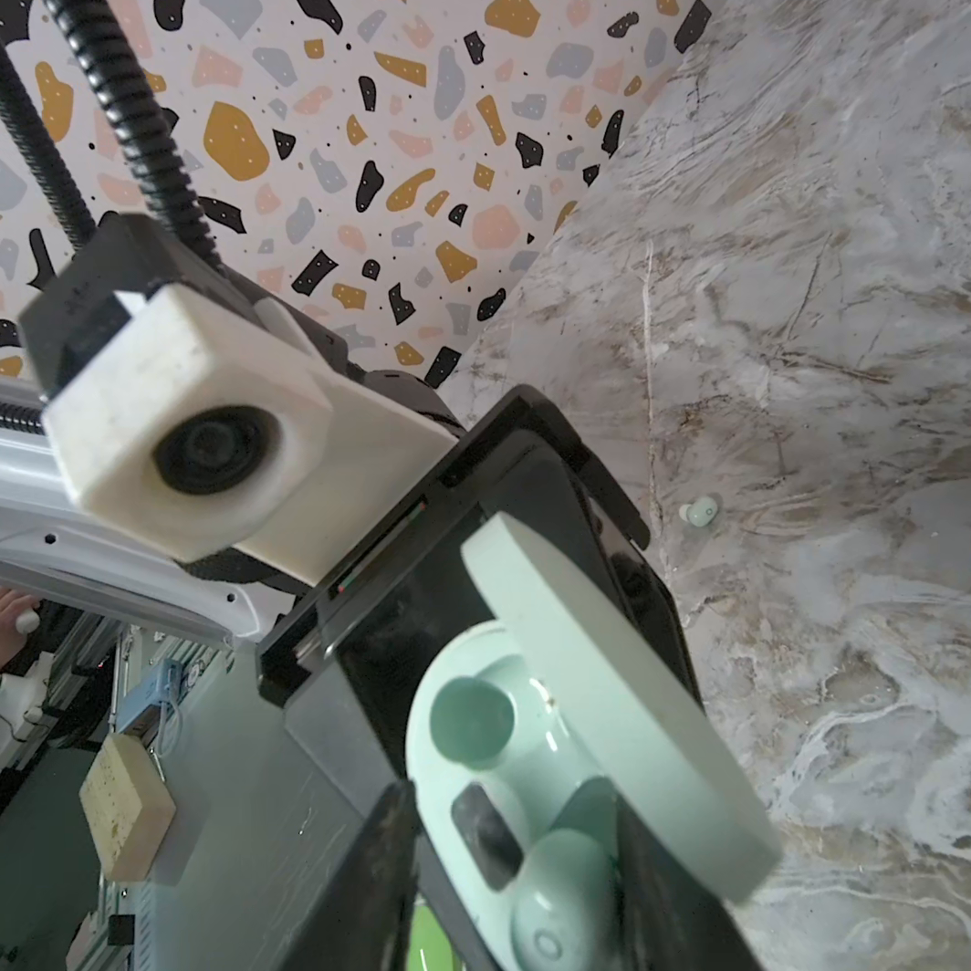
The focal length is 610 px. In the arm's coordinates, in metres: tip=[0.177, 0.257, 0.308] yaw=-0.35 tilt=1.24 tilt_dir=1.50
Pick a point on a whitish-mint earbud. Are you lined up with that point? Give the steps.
Whitish-mint earbud: at (559, 925)
Spot straight below the gripper: (549, 822)
Error right in the image ≈ 0.003 m
Error up in the image ≈ -0.013 m
Image right, in the arm's axes = (cos(yaw), sin(yaw)) = (cos(-0.35), sin(-0.35)) = (0.939, -0.343)
Image up, in the arm's axes = (-sin(yaw), cos(yaw)) = (0.343, 0.939)
Move = error right · image right + error up · image up = 0.003 · (0.939, -0.343) + (-0.013) · (0.343, 0.939) = (-0.002, -0.013) m
New position = tip + move = (0.177, 0.257) + (-0.002, -0.013) = (0.175, 0.244) m
Length of the move = √((-0.002)² + (-0.013)²) = 0.013 m
Lined up (within 0.02 m)? 0.013 < 0.02, so yes
